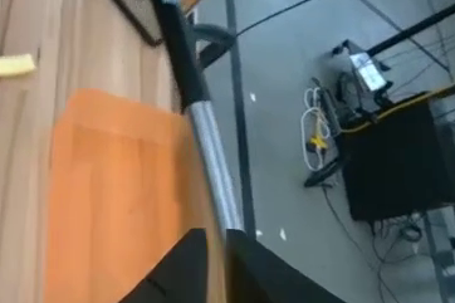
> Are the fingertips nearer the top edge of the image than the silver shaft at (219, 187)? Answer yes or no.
No
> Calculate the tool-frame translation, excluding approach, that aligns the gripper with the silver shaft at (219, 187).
0.8cm to the right, 2.4cm down
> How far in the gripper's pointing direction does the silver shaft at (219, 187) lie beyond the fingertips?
10.1cm
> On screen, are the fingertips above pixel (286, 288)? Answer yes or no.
Yes
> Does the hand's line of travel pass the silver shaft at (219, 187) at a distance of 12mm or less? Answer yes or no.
No
